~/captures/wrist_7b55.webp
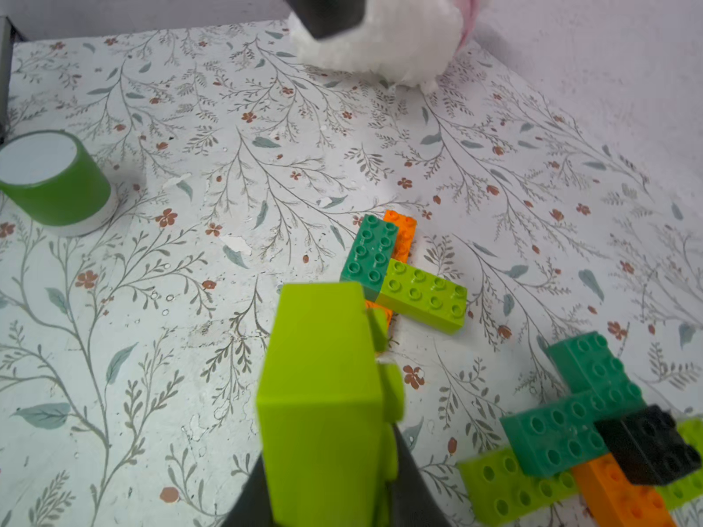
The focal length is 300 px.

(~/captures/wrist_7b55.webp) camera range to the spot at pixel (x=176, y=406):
8 inches
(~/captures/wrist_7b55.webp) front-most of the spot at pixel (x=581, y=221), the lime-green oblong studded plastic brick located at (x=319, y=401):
the lime-green oblong studded plastic brick located at (x=319, y=401)
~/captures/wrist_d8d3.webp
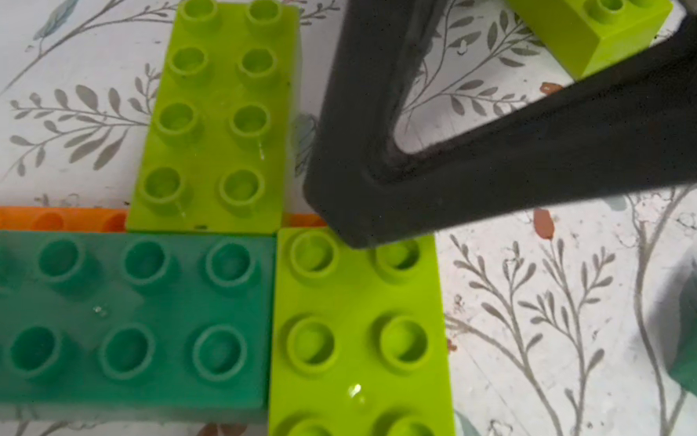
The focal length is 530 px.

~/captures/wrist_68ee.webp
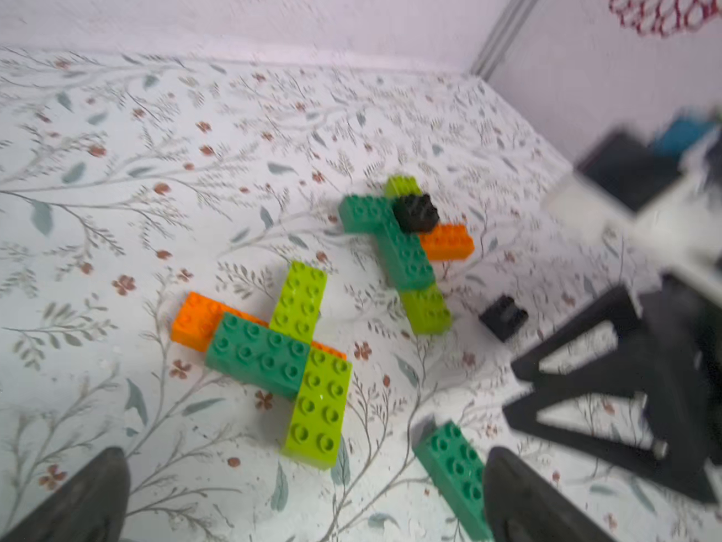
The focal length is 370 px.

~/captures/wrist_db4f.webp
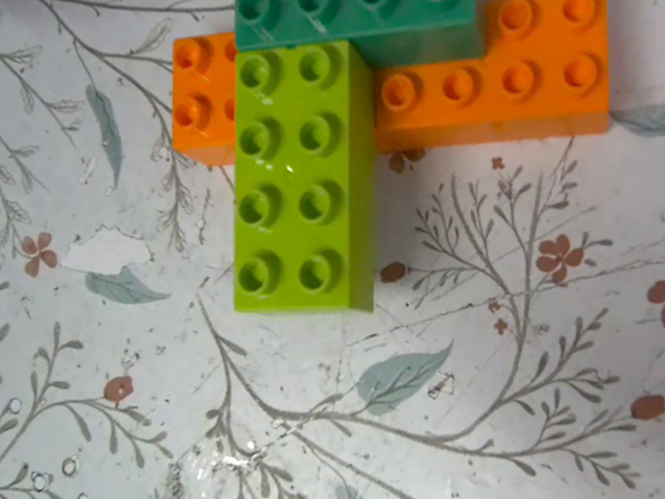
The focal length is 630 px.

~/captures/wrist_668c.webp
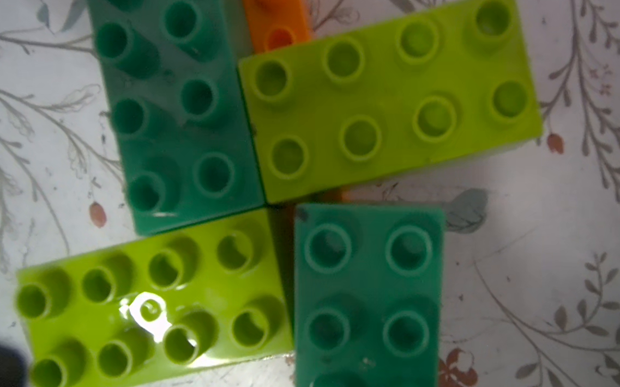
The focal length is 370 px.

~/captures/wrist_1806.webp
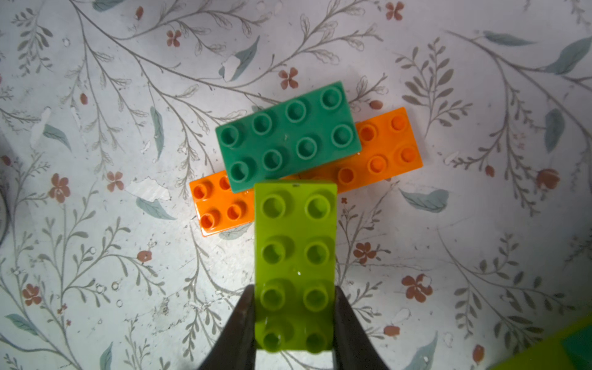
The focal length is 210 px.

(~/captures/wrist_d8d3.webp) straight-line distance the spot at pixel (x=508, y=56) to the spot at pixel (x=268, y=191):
4 inches
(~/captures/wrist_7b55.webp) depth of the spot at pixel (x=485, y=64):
20 inches
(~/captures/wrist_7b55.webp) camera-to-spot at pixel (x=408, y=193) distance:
13 inches
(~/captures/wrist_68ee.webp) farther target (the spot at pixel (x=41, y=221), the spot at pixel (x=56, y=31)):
the spot at pixel (x=56, y=31)
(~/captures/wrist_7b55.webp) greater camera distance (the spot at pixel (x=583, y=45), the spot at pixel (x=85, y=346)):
the spot at pixel (x=583, y=45)
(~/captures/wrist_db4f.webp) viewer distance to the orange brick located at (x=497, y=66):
7 inches
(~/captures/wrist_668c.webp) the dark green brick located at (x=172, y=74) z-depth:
4 inches
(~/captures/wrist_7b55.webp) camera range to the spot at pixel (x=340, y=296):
3 inches
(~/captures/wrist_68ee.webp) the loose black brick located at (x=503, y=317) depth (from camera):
15 inches
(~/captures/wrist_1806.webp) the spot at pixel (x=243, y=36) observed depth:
6 inches
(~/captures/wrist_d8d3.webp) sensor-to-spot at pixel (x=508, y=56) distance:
7 inches
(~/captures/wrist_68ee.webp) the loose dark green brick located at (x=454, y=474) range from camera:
11 inches
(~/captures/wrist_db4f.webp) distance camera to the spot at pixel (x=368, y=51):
7 inches
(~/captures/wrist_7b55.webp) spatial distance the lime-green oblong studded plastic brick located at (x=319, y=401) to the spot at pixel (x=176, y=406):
8 inches
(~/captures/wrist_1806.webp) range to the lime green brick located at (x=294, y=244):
3 inches
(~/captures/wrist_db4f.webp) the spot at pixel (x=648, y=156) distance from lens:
7 inches
